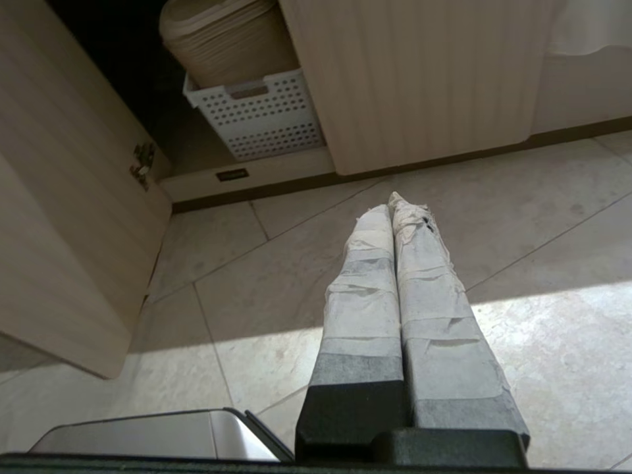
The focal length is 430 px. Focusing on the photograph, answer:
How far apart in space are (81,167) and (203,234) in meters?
0.305

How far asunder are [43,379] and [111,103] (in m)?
0.570

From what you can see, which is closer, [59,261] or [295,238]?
[59,261]

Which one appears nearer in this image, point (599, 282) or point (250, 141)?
point (599, 282)

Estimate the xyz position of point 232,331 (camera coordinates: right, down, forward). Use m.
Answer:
(-0.159, 0.184, 0.845)

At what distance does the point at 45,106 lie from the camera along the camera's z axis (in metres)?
0.720

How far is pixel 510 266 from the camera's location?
0.750m

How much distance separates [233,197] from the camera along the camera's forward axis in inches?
40.62

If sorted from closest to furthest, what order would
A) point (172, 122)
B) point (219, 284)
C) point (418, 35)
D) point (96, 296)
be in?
1. point (418, 35)
2. point (96, 296)
3. point (219, 284)
4. point (172, 122)

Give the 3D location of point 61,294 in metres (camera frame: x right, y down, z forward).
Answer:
(-0.402, 0.092, 0.712)

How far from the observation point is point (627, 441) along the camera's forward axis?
21.64 inches

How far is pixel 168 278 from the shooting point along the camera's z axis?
0.968 meters

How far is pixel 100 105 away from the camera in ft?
2.749

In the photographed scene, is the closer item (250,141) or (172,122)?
(250,141)

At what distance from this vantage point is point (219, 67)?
0.824 meters

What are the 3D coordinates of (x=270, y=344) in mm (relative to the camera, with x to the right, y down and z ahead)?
(-81, 202, 806)

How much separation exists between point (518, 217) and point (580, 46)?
0.318 metres

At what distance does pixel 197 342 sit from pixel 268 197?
366 mm

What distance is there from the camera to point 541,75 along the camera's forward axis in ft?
2.395

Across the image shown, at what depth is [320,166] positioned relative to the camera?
37.06 inches

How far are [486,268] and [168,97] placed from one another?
99.8 centimetres

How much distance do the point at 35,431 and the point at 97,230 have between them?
0.405 m

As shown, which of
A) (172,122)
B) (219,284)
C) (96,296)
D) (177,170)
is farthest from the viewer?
(172,122)
